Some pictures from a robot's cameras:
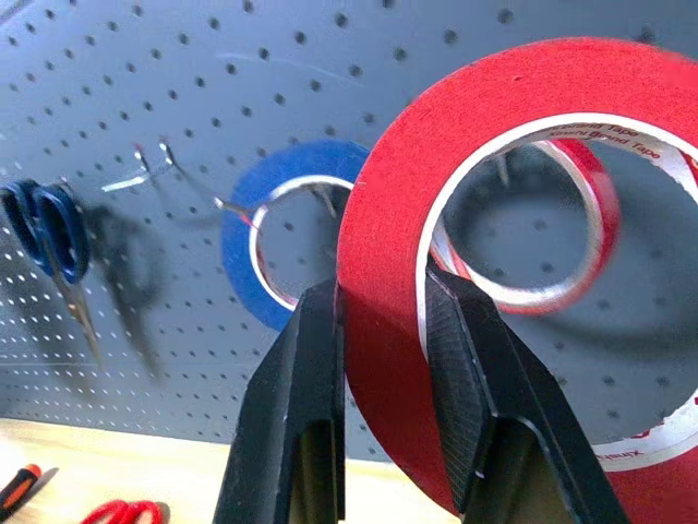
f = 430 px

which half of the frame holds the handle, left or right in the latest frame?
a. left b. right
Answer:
a
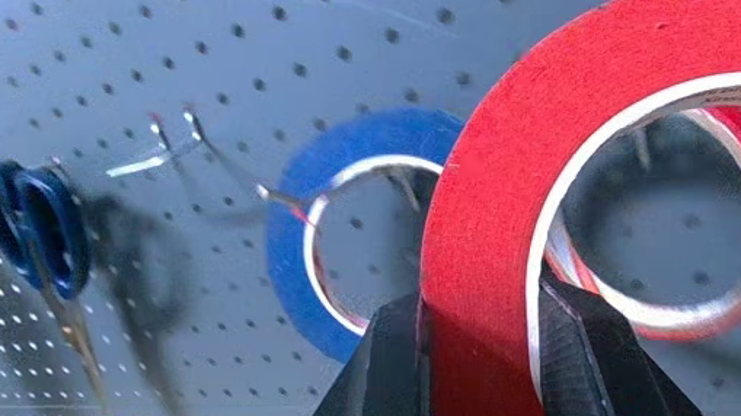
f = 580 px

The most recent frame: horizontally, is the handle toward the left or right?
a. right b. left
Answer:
b
